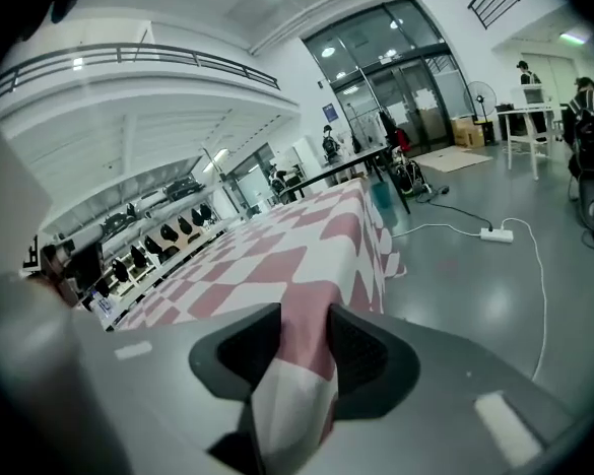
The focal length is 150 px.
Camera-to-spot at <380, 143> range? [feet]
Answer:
10.2ft
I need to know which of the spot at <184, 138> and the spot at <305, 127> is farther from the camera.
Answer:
the spot at <305, 127>
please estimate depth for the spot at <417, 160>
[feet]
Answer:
9.0ft
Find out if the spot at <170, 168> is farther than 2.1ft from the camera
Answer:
yes
